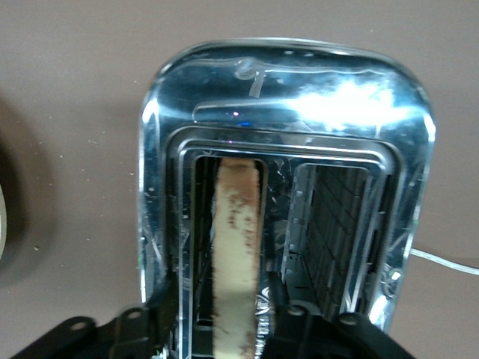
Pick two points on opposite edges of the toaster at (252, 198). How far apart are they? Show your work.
Actual size ≈ 14.7 cm
Endpoints: (138, 198), (421, 198)
Size in the image = 421 − 138 = 283 px
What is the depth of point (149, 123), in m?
0.143
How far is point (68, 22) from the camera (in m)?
0.300
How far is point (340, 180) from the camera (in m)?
0.195
